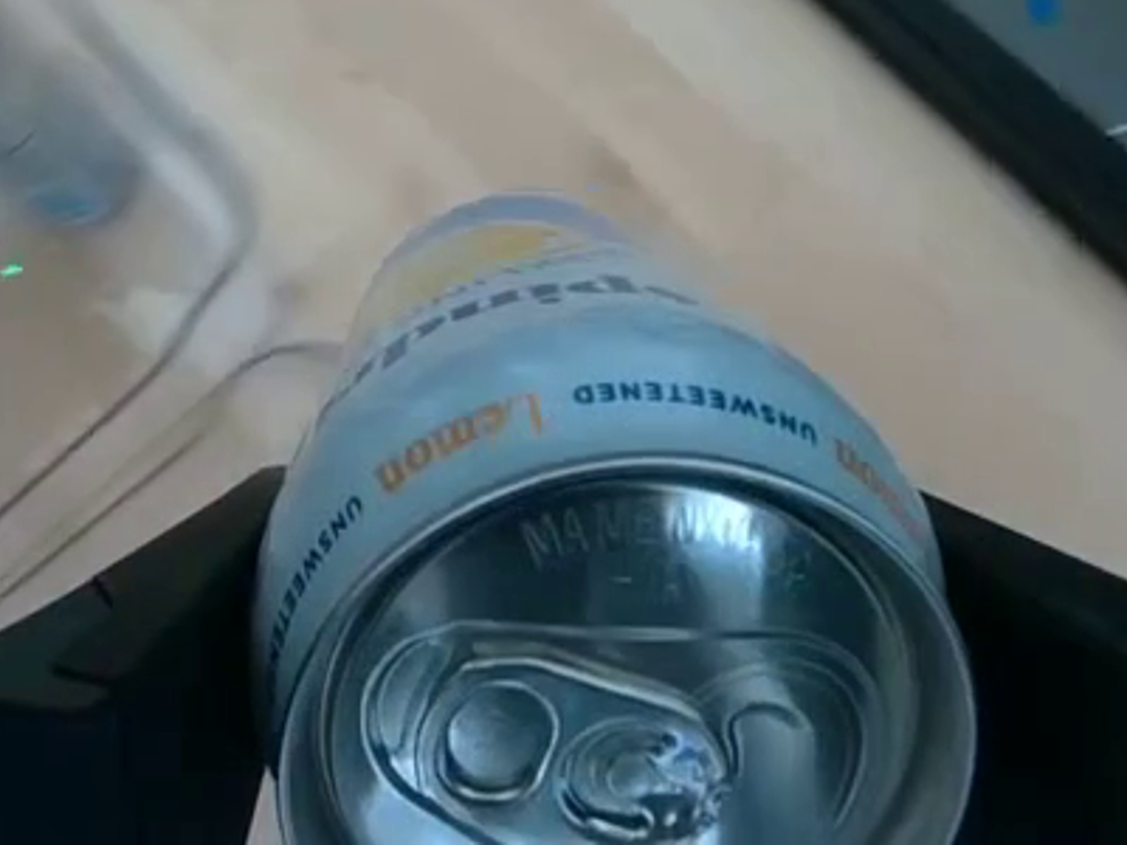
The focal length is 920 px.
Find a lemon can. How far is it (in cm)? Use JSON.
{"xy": [615, 606], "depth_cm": 7.2}
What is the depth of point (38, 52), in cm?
39.7
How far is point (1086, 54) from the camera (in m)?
0.394
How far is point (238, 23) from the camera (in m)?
0.398
